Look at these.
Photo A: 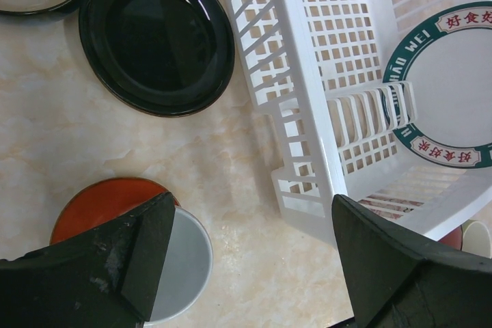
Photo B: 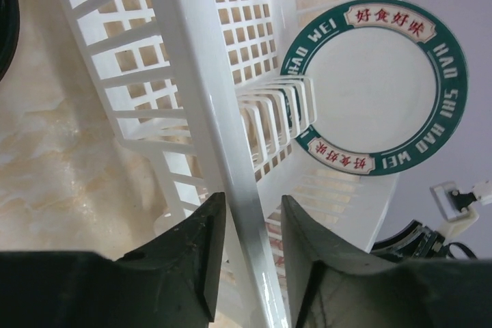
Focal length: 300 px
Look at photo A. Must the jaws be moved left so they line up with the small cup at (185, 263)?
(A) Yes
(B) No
(A) Yes
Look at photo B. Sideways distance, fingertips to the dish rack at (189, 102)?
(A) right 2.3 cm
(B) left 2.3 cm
(B) left 2.3 cm
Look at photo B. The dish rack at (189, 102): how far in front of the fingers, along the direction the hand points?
0.9 cm
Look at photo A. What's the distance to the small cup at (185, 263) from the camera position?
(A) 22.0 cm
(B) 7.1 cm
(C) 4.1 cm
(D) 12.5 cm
(A) 22.0 cm
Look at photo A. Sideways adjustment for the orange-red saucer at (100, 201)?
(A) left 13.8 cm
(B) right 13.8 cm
(A) left 13.8 cm
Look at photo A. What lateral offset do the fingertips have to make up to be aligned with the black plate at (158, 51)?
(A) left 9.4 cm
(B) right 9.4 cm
(A) left 9.4 cm
